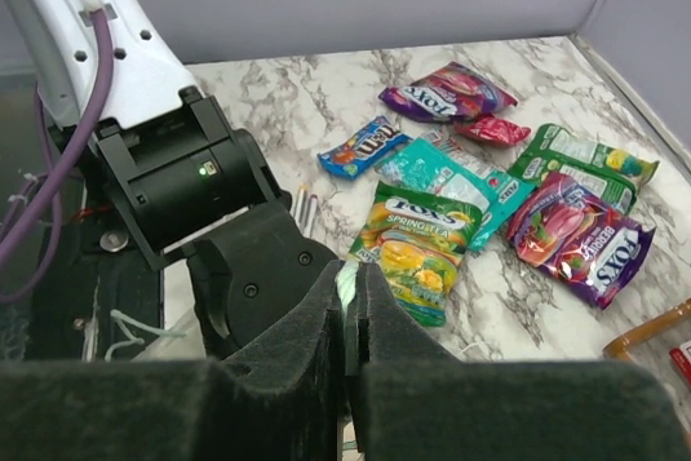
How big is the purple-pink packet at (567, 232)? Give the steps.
True size ≈ 14.5 cm
Endpoints: (523, 205), (634, 274)
Size in the image = √((634 - 523)² + (274 - 205)²) = 131 px
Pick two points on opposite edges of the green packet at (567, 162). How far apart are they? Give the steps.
True size ≈ 15.4 cm
Endpoints: (527, 147), (640, 189)
Size in the image = √((640 - 527)² + (189 - 147)²) = 121 px
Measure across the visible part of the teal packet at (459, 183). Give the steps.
True size ≈ 14.7 cm
Endpoints: (412, 143), (504, 220)
Size in the image = √((504 - 412)² + (220 - 143)²) = 120 px
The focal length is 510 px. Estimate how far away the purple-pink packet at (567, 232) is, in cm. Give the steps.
Depth = focal length · true size / size in the image = 510 · 14.5 / 131 = 56.5 cm
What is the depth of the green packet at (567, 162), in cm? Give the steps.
Depth = focal length · true size / size in the image = 510 · 15.4 / 121 = 64.9 cm
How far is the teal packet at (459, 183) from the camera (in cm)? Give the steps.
Depth = focal length · true size / size in the image = 510 · 14.7 / 120 = 62.5 cm
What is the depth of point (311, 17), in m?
0.814
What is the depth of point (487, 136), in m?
0.695
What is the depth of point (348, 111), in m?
0.746
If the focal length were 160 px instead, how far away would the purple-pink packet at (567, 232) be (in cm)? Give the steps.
Depth = focal length · true size / size in the image = 160 · 14.5 / 131 = 17.7 cm
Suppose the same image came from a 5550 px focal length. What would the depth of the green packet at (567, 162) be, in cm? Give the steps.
Depth = focal length · true size / size in the image = 5550 · 15.4 / 121 = 706.4 cm
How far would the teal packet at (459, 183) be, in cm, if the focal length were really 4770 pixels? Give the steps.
Depth = focal length · true size / size in the image = 4770 · 14.7 / 120 = 584.3 cm
